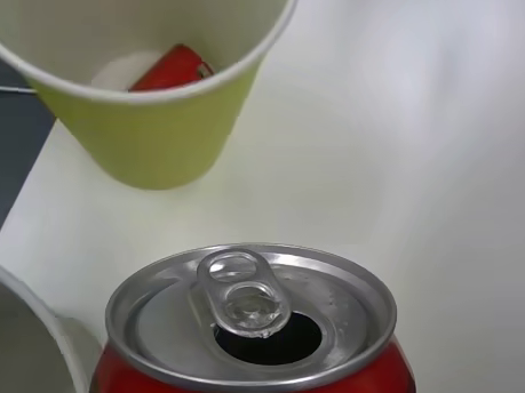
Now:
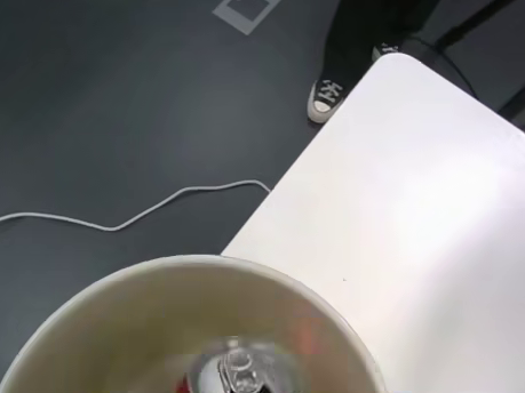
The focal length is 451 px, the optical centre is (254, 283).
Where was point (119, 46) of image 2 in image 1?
out of view
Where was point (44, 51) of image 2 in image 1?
out of view
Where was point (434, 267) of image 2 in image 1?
out of view
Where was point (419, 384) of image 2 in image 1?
[345, 54]
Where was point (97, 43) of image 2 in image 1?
out of view
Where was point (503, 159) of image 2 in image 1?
out of view
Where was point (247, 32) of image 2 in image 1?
out of view
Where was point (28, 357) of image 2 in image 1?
out of view
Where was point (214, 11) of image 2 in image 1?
out of view
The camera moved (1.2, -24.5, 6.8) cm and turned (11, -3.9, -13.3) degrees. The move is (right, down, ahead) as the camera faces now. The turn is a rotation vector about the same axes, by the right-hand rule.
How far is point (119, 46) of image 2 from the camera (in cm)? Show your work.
Same point in image 1: out of view, so can't triangulate
Estimated depth ≈ 153.0 cm
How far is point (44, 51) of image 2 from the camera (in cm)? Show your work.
Same point in image 1: out of view, so can't triangulate
Estimated depth ≈ 149.1 cm
